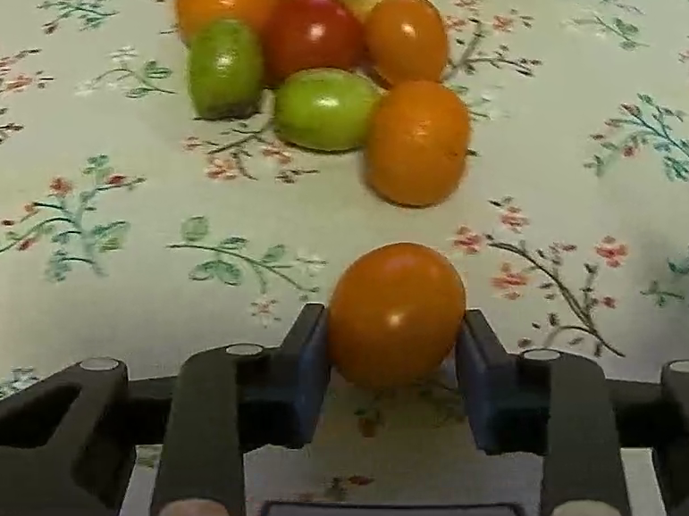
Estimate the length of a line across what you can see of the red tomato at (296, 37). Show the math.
Physical span ≈ 3.5 cm
Endpoints: (262, 45), (358, 24)
Apparent span = √((358 − 262)² + (45 − 24)²) = 98 px
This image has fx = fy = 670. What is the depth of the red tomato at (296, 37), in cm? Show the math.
Distance from the camera = focal length × physical span ÷ apparent span = 670 × 3.5 ÷ 98 = 23.9 cm
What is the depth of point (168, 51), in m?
0.254
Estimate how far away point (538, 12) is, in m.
0.286
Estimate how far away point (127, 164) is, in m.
0.210
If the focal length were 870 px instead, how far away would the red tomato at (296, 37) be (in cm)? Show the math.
Distance from the camera = focal length × physical span ÷ apparent span = 870 × 3.5 ÷ 98 = 31.1 cm
